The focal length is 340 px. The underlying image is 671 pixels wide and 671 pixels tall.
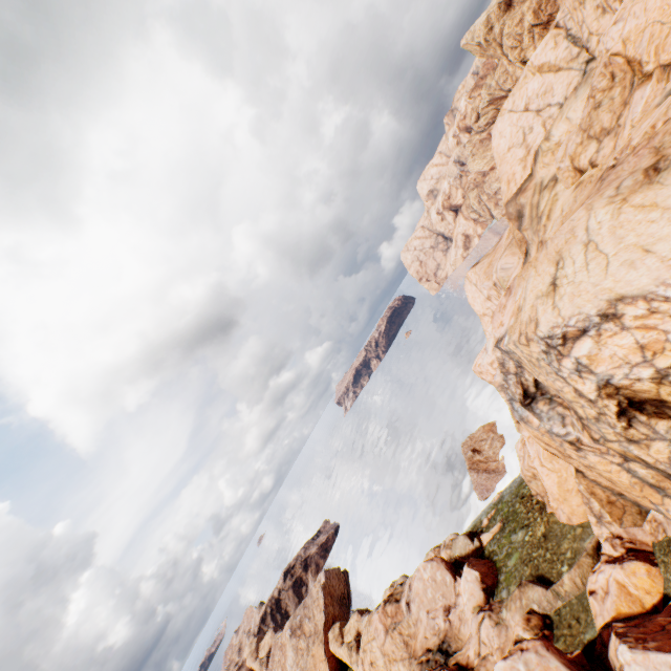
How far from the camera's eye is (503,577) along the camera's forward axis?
3369 cm

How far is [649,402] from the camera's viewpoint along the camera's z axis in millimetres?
12734

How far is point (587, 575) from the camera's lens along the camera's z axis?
24.2 meters

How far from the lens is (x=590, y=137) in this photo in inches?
770

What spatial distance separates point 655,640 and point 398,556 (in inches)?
2301

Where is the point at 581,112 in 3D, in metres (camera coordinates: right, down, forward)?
(15.22, -13.79, 20.77)

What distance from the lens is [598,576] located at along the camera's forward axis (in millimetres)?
22203

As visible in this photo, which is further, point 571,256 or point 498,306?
point 498,306

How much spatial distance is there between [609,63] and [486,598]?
143ft

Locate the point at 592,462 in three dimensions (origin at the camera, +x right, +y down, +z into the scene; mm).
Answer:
(13018, 6443, 16969)

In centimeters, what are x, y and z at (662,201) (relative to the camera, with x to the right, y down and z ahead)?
(1108, -454, 1138)

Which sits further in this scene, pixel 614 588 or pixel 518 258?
pixel 518 258

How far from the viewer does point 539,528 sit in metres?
33.4

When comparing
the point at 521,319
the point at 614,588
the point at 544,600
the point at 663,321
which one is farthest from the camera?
the point at 544,600

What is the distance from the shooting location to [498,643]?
91.9 feet

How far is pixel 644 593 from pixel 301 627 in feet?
247

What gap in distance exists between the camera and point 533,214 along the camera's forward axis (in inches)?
992

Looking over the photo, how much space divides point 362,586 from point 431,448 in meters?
32.7

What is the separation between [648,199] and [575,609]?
27.6 meters

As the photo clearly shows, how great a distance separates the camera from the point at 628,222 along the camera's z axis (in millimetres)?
12242

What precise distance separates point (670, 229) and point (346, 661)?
7243 cm

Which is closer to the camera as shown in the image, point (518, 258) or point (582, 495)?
point (582, 495)

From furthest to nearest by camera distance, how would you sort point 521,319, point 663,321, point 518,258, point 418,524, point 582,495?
point 418,524 > point 518,258 > point 582,495 > point 521,319 > point 663,321
